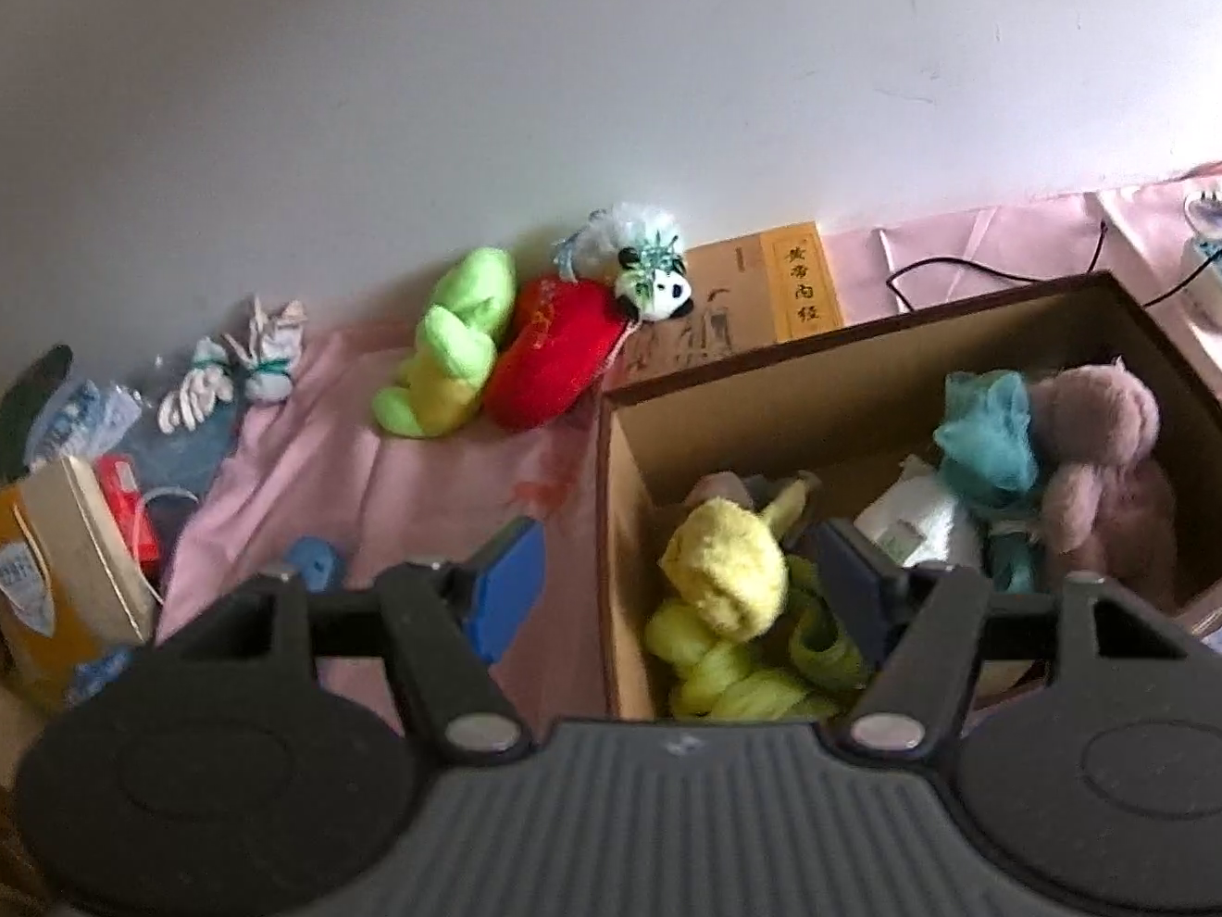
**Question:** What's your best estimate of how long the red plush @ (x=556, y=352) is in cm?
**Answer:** about 13.6 centimetres

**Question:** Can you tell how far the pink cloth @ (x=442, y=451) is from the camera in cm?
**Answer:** about 56.0 centimetres

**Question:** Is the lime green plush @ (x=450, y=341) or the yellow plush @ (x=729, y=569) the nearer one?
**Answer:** the yellow plush

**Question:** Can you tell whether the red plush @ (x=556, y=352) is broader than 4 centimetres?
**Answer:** yes

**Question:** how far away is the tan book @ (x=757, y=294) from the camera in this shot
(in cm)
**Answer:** about 58.6 centimetres

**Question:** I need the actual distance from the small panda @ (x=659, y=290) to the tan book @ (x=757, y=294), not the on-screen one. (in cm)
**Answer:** about 8.4 centimetres

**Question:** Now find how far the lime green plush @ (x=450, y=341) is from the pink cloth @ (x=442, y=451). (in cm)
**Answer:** about 10.7 centimetres

